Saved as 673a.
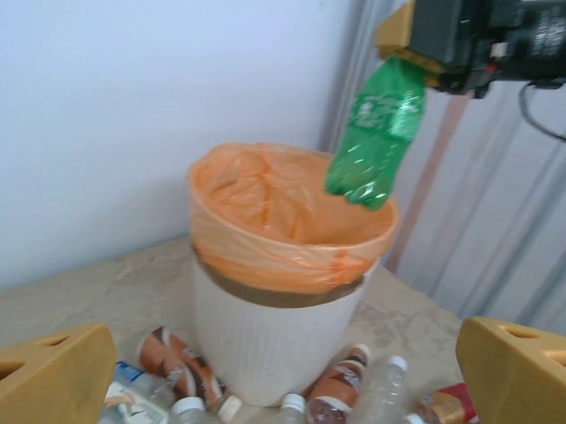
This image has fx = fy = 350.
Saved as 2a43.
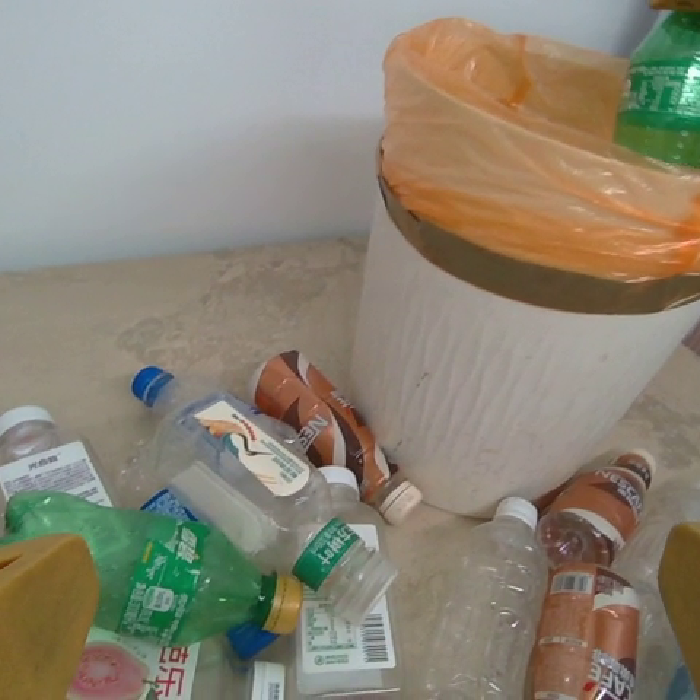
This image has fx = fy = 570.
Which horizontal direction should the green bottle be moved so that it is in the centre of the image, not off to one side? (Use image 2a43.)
left
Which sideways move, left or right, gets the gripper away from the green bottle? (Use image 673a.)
left
